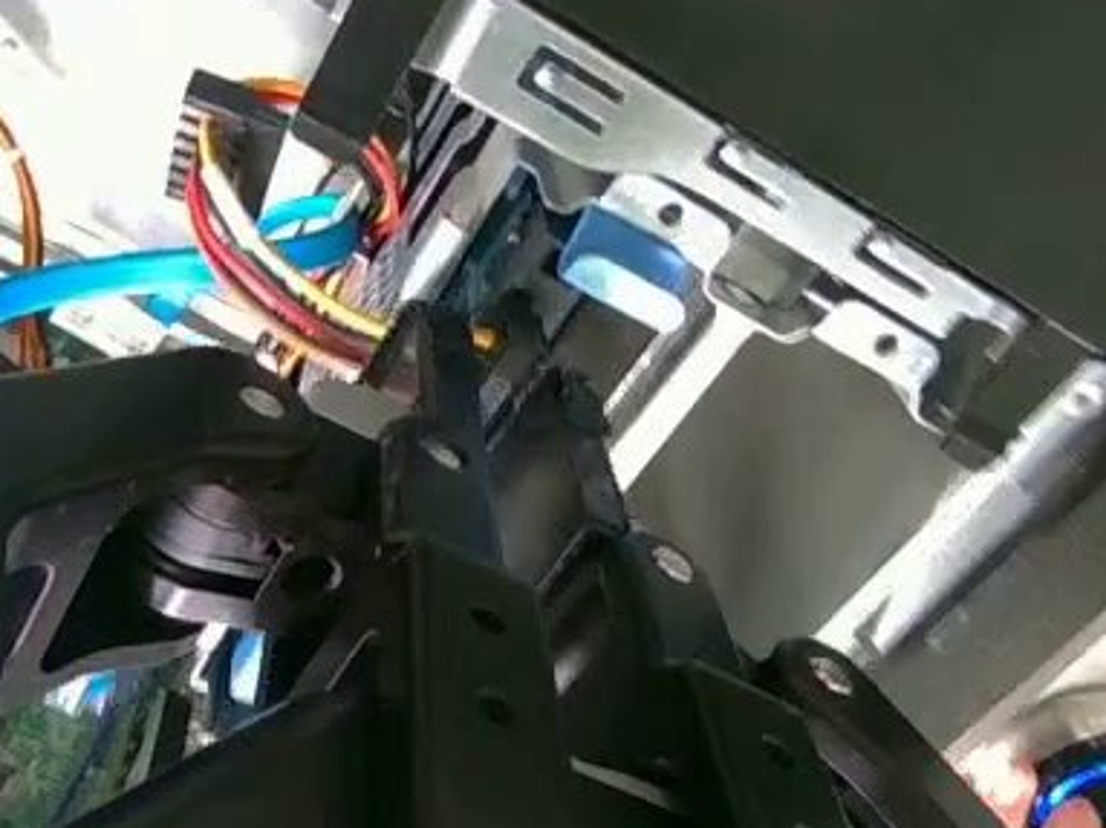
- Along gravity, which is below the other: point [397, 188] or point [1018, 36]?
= point [397, 188]
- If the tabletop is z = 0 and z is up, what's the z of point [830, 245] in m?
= 0.172
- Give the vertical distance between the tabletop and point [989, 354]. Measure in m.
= 0.170
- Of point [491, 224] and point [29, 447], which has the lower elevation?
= point [491, 224]
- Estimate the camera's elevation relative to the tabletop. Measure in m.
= 0.303
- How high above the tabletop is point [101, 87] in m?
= 0.000
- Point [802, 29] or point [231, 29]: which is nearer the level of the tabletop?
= point [231, 29]
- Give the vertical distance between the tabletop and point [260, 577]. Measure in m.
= 0.213
